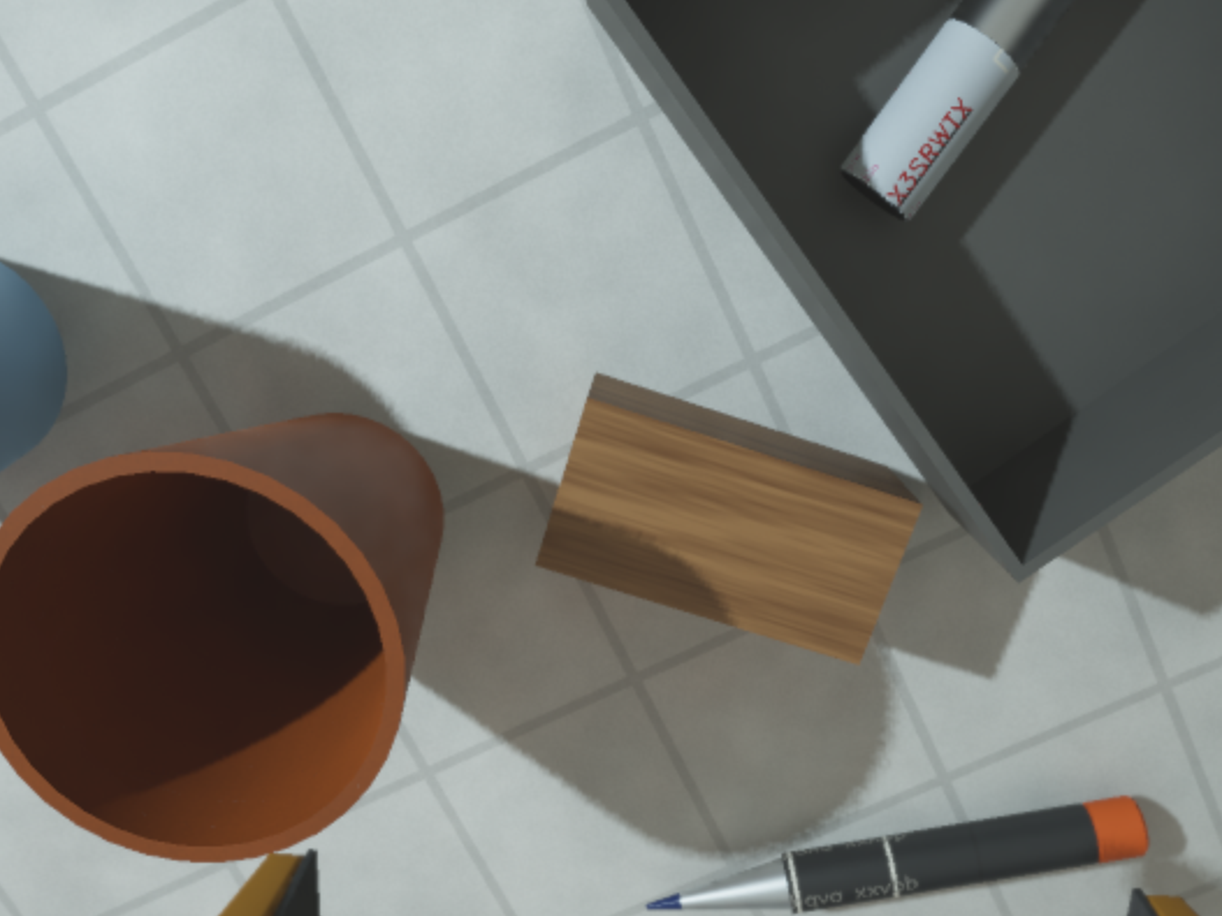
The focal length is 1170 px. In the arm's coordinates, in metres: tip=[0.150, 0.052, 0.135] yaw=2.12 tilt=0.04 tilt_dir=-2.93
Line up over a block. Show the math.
Block: pixel (729, 520)
Going straight down, the gripper lands at: (690, 599)
Error right in the image ≈ 0.007 m
Error up in the image ≈ 0.017 m
Image right, in the arm's axes = (cos(yaw), sin(yaw)) = (cos(2.12), sin(2.12)) = (-0.522, 0.853)
Image up, in the arm's axes = (-sin(yaw), cos(yaw)) = (-0.853, -0.522)
Move = error right × image right + error up × image up = 0.007 × (-0.522, 0.853) + 0.017 × (-0.853, -0.522) = (-0.018, -0.003) m
Goal = tip + move = (0.150, 0.052) + (-0.018, -0.003) = (0.132, 0.049) m
Length of the move = √((-0.018)² + (-0.003)²) = 0.018 m
Lined up before moving (within 0.02 m)? 0.018 < 0.02, so yes
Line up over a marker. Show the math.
Marker: pixel (928, 859)
Going straight down, the gripper lands at: (690, 599)
Error right in the image ≈ 0.062 m
Error up in the image ≈ -0.072 m
Image right, in the arm's axes = (cos(yaw), sin(yaw)) = (cos(2.12), sin(2.12)) = (-0.522, 0.853)
Image up, in the arm's axes = (-sin(yaw), cos(yaw)) = (-0.853, -0.522)
Move = error right × image right + error up × image up = 0.062 × (-0.522, 0.853) + (-0.072) × (-0.853, -0.522) = (0.029, 0.090) m
Goal = tip + move = (0.150, 0.052) + (0.029, 0.090) = (0.179, 0.142) m
Length of the move = √(0.029² + 0.090²) = 0.095 m
Lined up before moving (within 0.02 m)? 0.095 ≥ 0.02, so no
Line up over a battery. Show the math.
Battery: pixel (954, 89)
Going straight down, the gripper lands at: (690, 599)
Error right in the image ≈ 0.047 m
Error up in the image ≈ 0.102 m
Image right, in the arm's axes = (cos(yaw), sin(yaw)) = (cos(2.12), sin(2.12)) = (-0.522, 0.853)
Image up, in the arm's axes = (-sin(yaw), cos(yaw)) = (-0.853, -0.522)
Move = error right × image right + error up × image up = 0.047 × (-0.522, 0.853) + 0.102 × (-0.853, -0.522) = (-0.112, -0.013) m
Goal = tip + move = (0.150, 0.052) + (-0.112, -0.013) = (0.038, 0.039) m
Length of the move = √((-0.112)² + (-0.013)²) = 0.113 m
Lined up before moving (within 0.02 m)? 0.113 ≥ 0.02, so no
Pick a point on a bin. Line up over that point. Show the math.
Bin: pixel (1109, 209)
Going straight down, the gripper lands at: (690, 599)
Error right in the image ≈ 0.088 m
Error up in the image ≈ 0.081 m
Image right, in the arm's axes = (cos(yaw), sin(yaw)) = (cos(2.12), sin(2.12)) = (-0.522, 0.853)
Image up, in the arm's axes = (-sin(yaw), cos(yaw)) = (-0.853, -0.522)
Move = error right × image right + error up × image up = 0.088 × (-0.522, 0.853) + 0.081 × (-0.853, -0.522) = (-0.115, 0.033) m
Goal = tip + move = (0.150, 0.052) + (-0.115, 0.033) = (0.035, 0.085) m
Length of the move = √((-0.115)² + 0.033²) = 0.120 m
Lined up before moving (within 0.02 m)? 0.120 ≥ 0.02, so no
